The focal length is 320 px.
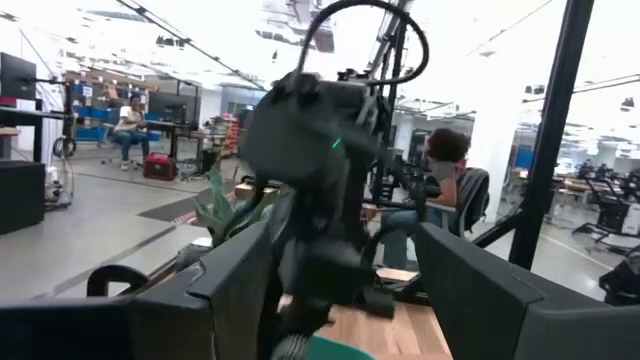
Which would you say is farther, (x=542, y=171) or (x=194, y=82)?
(x=194, y=82)

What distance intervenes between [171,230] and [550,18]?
4997 millimetres

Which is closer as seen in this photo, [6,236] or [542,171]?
[542,171]

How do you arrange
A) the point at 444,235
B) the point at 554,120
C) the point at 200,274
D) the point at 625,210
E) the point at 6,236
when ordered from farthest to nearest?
the point at 625,210 → the point at 6,236 → the point at 554,120 → the point at 444,235 → the point at 200,274

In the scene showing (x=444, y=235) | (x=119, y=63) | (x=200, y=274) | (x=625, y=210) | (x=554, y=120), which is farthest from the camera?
(x=119, y=63)

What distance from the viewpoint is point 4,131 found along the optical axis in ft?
9.787

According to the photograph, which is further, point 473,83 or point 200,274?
point 473,83

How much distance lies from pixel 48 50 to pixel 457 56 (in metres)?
5.367

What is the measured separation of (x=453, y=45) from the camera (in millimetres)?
4532

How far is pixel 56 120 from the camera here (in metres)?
3.587

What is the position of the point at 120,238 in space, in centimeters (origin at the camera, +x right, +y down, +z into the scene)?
(-180.7, 50.1, 287.5)

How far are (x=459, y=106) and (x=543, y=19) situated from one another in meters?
1.396

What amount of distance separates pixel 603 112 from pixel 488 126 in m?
1.430

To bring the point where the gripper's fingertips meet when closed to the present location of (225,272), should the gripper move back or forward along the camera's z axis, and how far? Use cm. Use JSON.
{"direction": "back", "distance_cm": 4.0}

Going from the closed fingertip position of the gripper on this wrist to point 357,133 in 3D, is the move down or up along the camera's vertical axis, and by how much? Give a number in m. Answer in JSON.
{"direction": "up", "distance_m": 0.052}

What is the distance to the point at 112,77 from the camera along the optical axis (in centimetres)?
495.0

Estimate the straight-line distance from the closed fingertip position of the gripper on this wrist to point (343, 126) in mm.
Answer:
123

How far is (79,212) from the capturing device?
10.939 feet

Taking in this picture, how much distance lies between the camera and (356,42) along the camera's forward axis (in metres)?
4.688

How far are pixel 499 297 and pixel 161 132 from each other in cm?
583.2

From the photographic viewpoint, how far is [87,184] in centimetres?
442.6

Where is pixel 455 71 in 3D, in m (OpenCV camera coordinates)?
(1.939, -1.616, 4.684)

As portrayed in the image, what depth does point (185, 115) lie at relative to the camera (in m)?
5.183

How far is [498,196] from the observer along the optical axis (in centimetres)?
488.8

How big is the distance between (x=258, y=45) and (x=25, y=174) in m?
3.516

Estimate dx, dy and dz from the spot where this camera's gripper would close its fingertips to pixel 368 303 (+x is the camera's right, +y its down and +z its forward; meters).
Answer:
(0.029, 0.082, 0.160)

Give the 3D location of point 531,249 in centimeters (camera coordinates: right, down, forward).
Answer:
(43.7, 14.0, 66.9)
